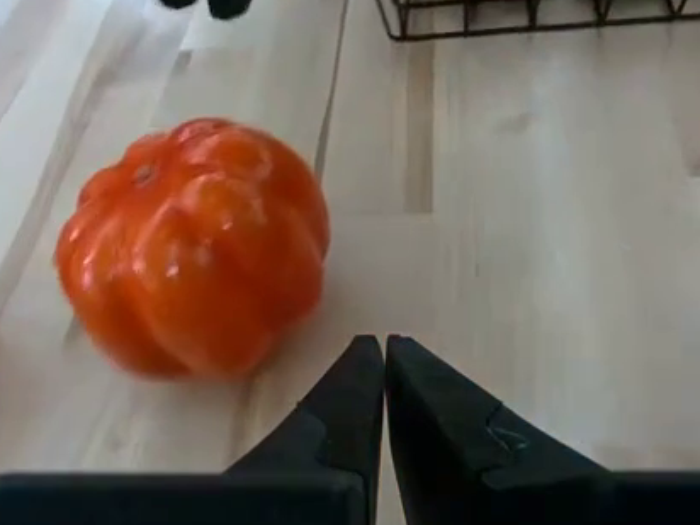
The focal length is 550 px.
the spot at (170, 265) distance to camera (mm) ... 132
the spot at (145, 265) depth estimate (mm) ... 133
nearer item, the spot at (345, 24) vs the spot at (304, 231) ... spot at (304, 231)
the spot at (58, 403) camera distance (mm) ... 182
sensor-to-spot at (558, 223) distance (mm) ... 190
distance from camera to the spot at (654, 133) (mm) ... 204
